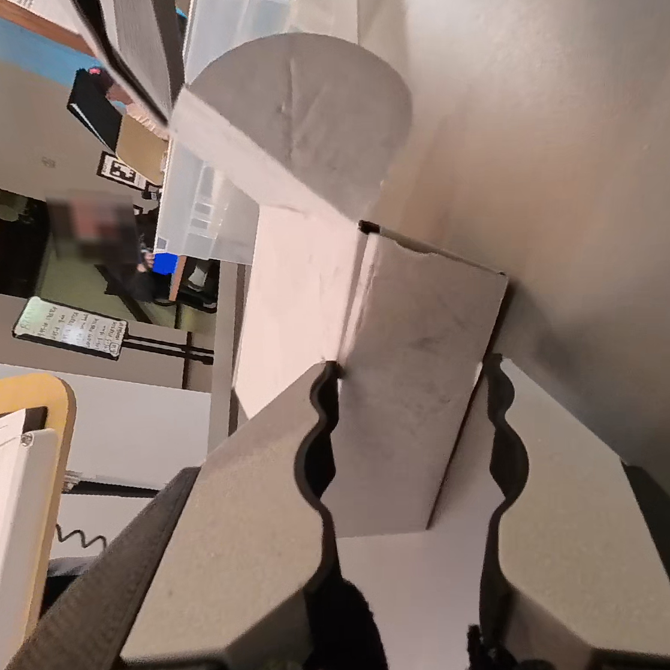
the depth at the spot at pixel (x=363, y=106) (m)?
approximately 0.149 meters

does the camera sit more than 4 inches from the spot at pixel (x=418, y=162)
yes

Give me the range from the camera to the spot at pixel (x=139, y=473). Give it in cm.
approximately 445.3 centimeters

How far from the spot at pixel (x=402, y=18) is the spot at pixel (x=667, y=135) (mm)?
approximately 237 millimeters

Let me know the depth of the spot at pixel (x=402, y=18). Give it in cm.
approximately 31.6 centimeters

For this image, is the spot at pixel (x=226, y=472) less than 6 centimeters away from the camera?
no

